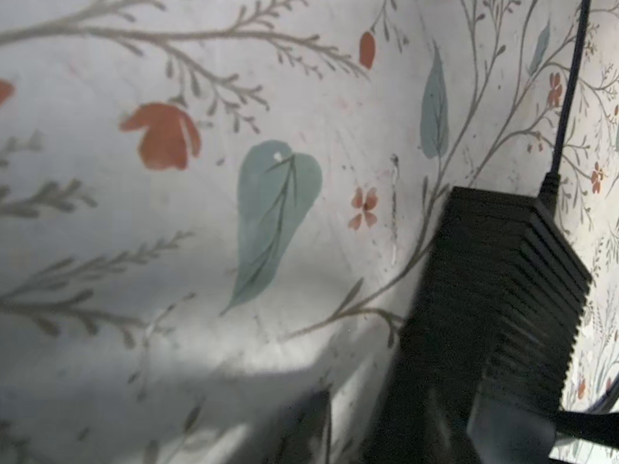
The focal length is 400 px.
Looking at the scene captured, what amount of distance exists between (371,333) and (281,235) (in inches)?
1.56

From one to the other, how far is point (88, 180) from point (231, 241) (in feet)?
0.084

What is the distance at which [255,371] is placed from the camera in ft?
0.299

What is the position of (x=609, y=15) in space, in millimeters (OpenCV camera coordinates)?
(171, -115, 191)

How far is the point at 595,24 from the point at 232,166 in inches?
8.39

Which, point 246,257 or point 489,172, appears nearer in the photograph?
point 246,257

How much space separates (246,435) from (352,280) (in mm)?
39

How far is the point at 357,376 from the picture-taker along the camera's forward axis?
0.358ft

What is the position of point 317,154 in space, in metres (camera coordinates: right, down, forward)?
(0.002, -0.017, 0.092)

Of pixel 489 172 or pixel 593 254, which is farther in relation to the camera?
pixel 593 254

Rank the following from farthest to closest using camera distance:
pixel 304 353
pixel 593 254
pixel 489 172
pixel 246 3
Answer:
pixel 593 254 → pixel 489 172 → pixel 304 353 → pixel 246 3

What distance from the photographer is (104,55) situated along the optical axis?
0.067 metres

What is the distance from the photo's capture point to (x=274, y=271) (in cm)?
9.0

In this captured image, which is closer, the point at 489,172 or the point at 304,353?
the point at 304,353

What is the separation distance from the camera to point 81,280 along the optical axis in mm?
70

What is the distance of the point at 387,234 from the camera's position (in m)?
0.109

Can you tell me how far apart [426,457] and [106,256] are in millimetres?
79

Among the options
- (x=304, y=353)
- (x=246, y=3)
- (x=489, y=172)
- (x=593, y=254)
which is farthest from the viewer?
(x=593, y=254)

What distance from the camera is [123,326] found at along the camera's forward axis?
0.075m

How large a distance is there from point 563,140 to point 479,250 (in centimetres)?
10.6

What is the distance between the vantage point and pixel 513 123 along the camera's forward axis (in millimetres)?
142

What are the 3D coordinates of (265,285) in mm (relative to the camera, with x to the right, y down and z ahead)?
(-8, 10, 89)

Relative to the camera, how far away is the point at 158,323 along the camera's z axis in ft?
0.256
